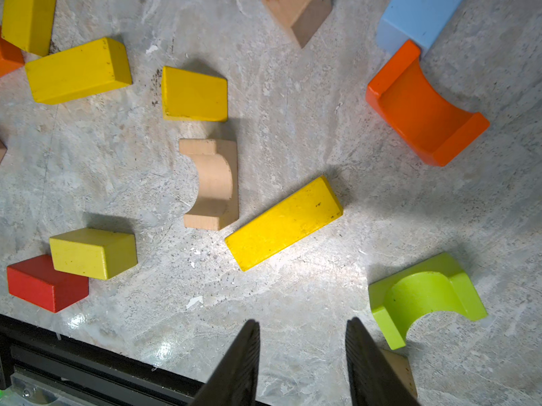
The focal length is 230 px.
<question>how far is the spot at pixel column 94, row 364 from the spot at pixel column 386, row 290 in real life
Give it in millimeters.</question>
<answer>Approx. 318 millimeters.</answer>
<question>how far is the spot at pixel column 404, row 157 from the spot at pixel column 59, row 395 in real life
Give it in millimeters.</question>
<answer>Approx. 440 millimeters.</answer>
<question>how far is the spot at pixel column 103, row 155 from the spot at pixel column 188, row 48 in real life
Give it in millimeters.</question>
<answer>Approx. 120 millimeters.</answer>
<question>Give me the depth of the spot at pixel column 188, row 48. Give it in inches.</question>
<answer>Approx. 7.1 inches.</answer>
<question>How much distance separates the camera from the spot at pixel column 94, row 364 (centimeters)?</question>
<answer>Approx. 27.5 centimeters.</answer>
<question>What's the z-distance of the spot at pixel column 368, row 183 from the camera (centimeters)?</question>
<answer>Approx. 15.7 centimeters.</answer>
